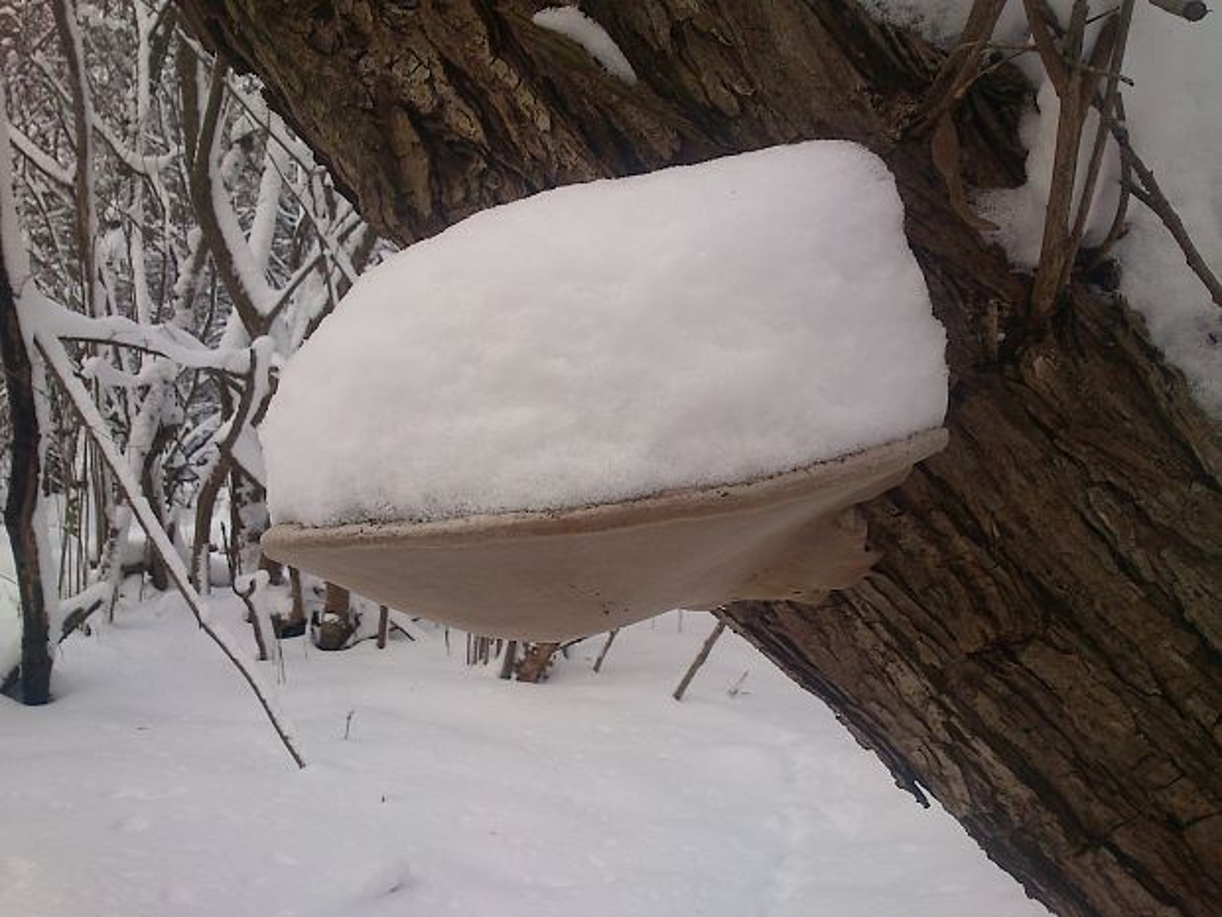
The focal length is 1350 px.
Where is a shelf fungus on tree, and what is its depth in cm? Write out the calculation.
Location: (617, 397)
Opposite edges: (274, 503), (925, 308)
Apparent span = sqrt((925 - 274)**2 + (503 - 308)**2) = 680 px
True span ~ 26.0 cm
Depth = focal length * true span / apparent span = 1350 * 26.0 / 680 = 51.6 cm
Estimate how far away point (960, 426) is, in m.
0.575
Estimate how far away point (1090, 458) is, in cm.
57.1
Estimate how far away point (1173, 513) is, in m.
0.570
